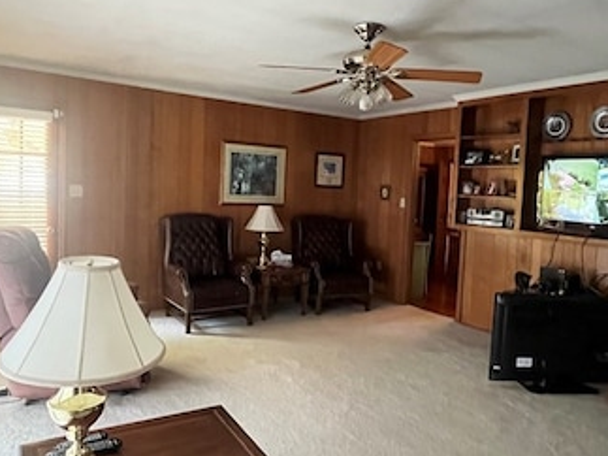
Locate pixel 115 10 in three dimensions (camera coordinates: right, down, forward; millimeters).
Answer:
(-1157, -1340, 2945)

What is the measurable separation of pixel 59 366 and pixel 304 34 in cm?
269

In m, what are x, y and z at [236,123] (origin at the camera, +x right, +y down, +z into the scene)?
(-0.80, -1.25, 5.70)

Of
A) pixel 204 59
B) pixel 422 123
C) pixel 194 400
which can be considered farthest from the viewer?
pixel 422 123

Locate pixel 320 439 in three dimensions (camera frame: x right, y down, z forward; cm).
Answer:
(10, 121, 281)

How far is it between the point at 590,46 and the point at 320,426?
3.08 metres

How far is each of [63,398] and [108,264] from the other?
0.40 metres

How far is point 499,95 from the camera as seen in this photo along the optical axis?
15.5 ft

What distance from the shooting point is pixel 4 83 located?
4.42 metres

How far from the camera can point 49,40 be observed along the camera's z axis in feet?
12.1

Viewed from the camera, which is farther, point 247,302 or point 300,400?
point 247,302

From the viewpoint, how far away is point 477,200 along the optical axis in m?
5.25

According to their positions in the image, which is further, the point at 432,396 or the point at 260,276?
the point at 260,276

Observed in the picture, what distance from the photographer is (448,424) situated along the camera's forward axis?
10.0ft

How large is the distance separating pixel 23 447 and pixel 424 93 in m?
4.56

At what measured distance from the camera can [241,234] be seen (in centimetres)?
588

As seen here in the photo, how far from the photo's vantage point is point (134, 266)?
206 inches

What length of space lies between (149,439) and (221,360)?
228 centimetres

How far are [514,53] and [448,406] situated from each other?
8.36 ft

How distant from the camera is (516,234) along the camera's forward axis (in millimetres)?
4725

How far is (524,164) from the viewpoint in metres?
4.56

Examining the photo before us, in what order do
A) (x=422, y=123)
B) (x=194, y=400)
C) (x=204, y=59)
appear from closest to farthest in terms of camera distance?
(x=194, y=400)
(x=204, y=59)
(x=422, y=123)

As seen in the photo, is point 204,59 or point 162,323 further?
point 162,323
